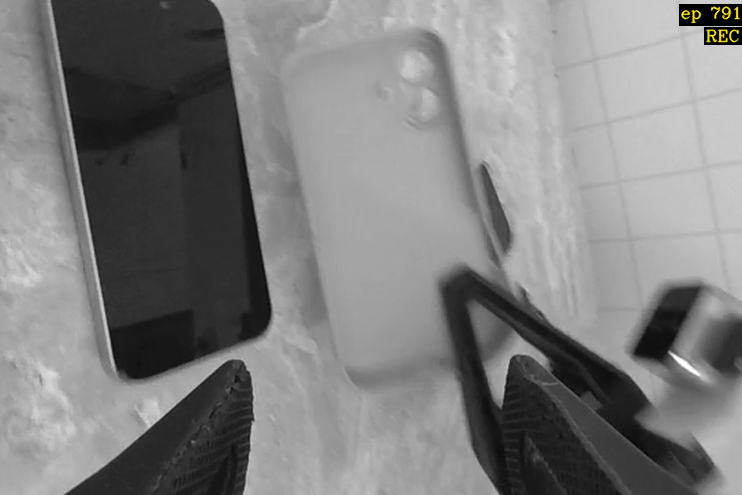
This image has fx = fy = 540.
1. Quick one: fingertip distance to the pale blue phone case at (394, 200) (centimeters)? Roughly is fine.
around 14 cm
